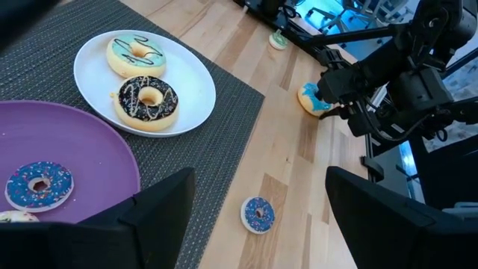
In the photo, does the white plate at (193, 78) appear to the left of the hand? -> yes
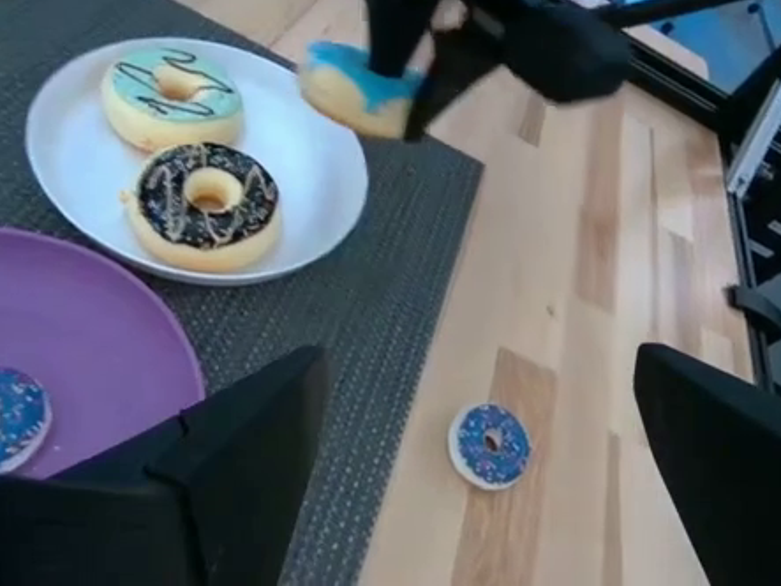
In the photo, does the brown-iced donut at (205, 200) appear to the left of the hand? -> yes
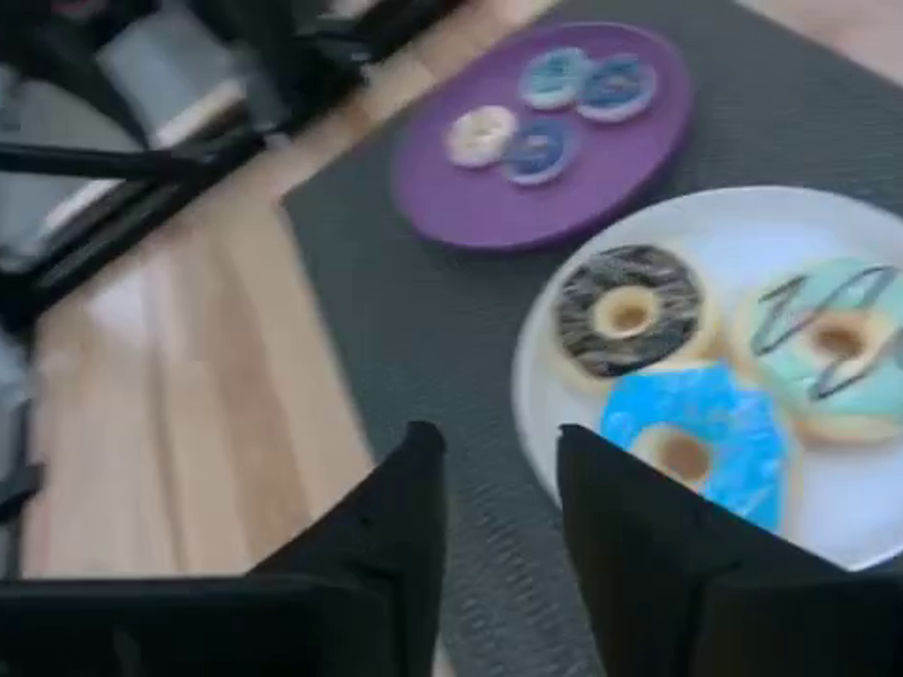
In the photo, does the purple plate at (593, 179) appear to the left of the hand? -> no
